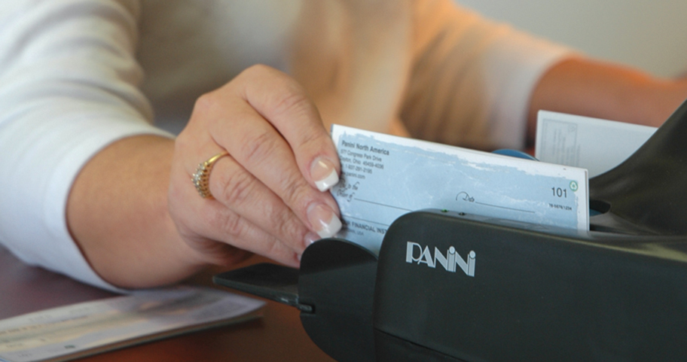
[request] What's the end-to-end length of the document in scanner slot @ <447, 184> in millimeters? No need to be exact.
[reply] ~138 mm
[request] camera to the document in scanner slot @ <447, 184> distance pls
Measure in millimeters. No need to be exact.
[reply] ~410 mm
